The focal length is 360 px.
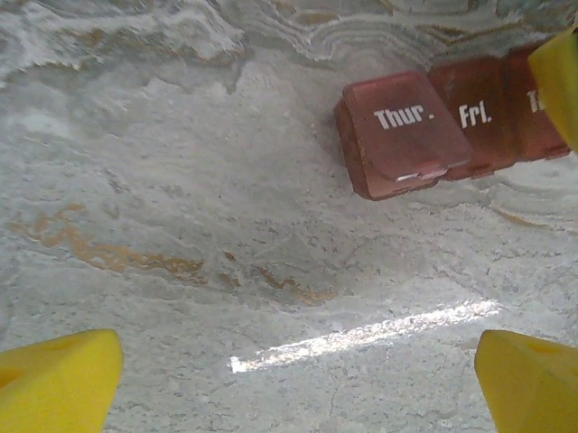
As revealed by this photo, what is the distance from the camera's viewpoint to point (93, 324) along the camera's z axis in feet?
0.45

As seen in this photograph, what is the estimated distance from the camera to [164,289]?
5.42 inches

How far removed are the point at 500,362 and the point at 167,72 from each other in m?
0.14

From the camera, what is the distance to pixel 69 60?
0.13 meters

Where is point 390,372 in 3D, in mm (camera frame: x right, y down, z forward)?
(41, 66, 149)

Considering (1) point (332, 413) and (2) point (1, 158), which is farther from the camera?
(1) point (332, 413)

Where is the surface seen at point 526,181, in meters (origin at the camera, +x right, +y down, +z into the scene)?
(0.098, -0.015, 0.147)

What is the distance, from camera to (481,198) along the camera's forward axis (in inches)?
5.74

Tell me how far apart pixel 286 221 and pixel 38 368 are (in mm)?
90

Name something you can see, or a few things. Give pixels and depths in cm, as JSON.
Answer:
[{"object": "containers", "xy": [433, 126], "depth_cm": 10.6}]

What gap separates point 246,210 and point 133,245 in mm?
45

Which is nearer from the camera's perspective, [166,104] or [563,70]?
[563,70]

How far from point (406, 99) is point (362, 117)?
0.02m

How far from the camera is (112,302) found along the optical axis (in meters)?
0.14

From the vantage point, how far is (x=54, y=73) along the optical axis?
0.13m

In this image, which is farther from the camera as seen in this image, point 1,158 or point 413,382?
point 413,382

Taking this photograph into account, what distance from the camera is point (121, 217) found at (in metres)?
0.13

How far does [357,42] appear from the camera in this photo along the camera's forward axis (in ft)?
0.44
